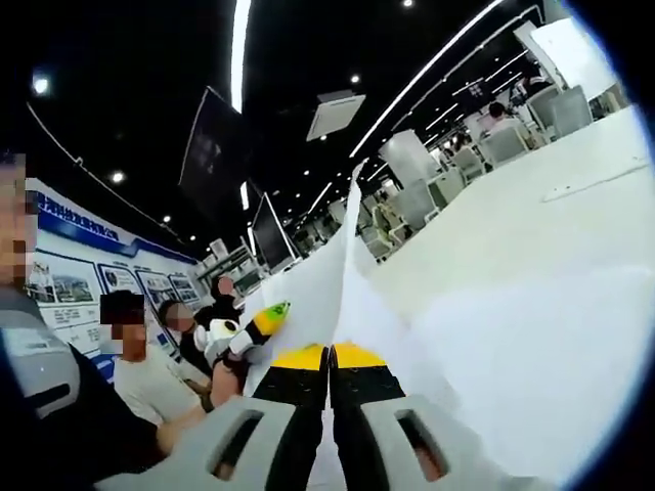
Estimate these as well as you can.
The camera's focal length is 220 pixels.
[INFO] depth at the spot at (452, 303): 22.8 centimetres
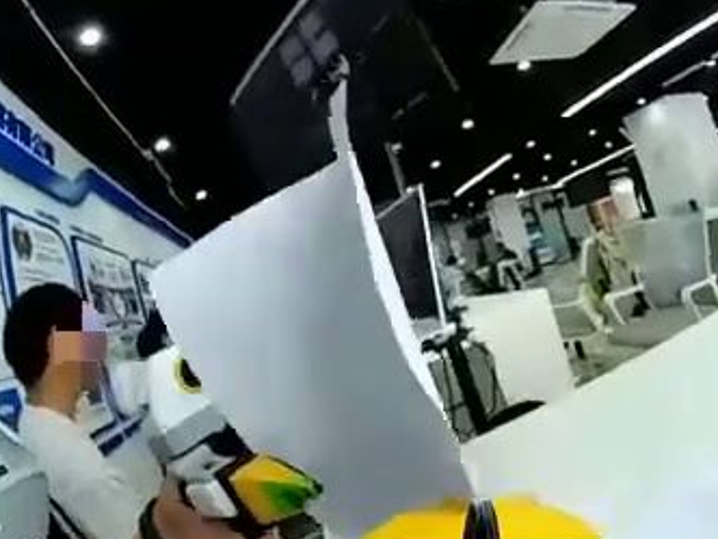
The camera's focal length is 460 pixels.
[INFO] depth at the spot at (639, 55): 381.3 centimetres
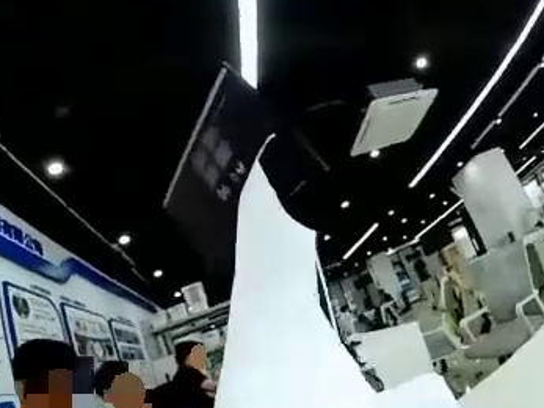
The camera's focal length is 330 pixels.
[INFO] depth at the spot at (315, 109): 329.6 centimetres
